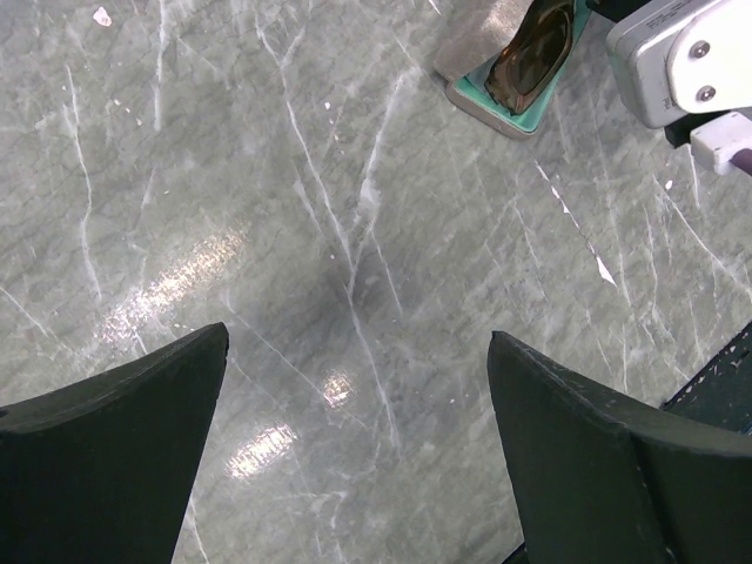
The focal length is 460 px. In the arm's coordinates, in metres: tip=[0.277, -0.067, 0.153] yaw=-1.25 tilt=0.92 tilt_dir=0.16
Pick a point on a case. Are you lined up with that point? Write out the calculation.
Case: pixel (504, 112)
Where the gripper would land if it went straight down: (318, 318)
Error right in the image ≈ 0.118 m
Error up in the image ≈ 0.137 m
Image right, in the arm's axes = (cos(yaw), sin(yaw)) = (cos(-1.25), sin(-1.25)) = (0.315, -0.949)
Image up, in the arm's axes = (-sin(yaw), cos(yaw)) = (0.949, 0.315)
Move = error right · image right + error up · image up = 0.118 · (0.315, -0.949) + 0.137 · (0.949, 0.315) = (0.167, -0.069) m
Target = tip + move = (0.277, -0.067) + (0.167, -0.069) = (0.444, -0.136) m
Distance to move = √(0.167² + (-0.069)²) = 0.181 m
Lined up (within 0.02 m)? 0.181 ≥ 0.02, so no
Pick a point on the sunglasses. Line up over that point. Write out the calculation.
Sunglasses: pixel (535, 53)
Where the gripper would land if it went straight down: (318, 318)
Error right in the image ≈ 0.127 m
Error up in the image ≈ 0.166 m
Image right, in the arm's axes = (cos(yaw), sin(yaw)) = (cos(-1.25), sin(-1.25)) = (0.315, -0.949)
Image up, in the arm's axes = (-sin(yaw), cos(yaw)) = (0.949, 0.315)
Move = error right · image right + error up · image up = 0.127 · (0.315, -0.949) + 0.166 · (0.949, 0.315) = (0.198, -0.068) m
Target = tip + move = (0.277, -0.067) + (0.198, -0.068) = (0.475, -0.135) m
Distance to move = √(0.198² + (-0.068)²) = 0.209 m
Lined up before moving (within 0.02 m)? 0.209 ≥ 0.02, so no
